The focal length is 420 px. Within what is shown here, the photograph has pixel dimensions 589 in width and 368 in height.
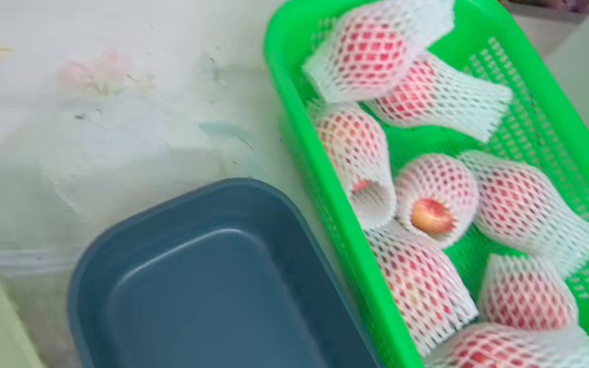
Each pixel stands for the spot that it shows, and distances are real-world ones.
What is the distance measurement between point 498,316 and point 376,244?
118 millimetres

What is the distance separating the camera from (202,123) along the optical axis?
390mm

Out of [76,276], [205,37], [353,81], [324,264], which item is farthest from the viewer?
[205,37]

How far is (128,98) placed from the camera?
1.243 feet

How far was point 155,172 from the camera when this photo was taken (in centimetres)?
35.8

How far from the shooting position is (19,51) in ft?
1.202

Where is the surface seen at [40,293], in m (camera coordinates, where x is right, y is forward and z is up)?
(-0.183, 0.296, -0.074)

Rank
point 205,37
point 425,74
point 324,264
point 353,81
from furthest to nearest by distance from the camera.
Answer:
point 205,37, point 425,74, point 353,81, point 324,264

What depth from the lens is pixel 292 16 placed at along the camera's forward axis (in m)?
0.345

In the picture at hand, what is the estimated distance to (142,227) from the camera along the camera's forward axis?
0.287 metres

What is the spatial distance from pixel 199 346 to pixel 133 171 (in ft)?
0.479

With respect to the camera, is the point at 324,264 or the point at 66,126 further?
the point at 66,126

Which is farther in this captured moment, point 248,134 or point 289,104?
point 248,134

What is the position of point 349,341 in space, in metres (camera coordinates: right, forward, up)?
(0.039, 0.297, -0.105)

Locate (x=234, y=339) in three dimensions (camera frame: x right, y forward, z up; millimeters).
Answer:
(-47, 319, -112)

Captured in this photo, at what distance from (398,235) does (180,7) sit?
0.308m

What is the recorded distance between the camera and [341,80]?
1.171ft

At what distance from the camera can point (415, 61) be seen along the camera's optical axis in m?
0.393

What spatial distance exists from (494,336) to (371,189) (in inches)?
5.20

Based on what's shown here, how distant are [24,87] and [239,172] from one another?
0.193 m

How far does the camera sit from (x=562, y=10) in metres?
0.655

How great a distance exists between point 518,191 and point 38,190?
0.397 m

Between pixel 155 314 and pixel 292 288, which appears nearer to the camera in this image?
pixel 155 314
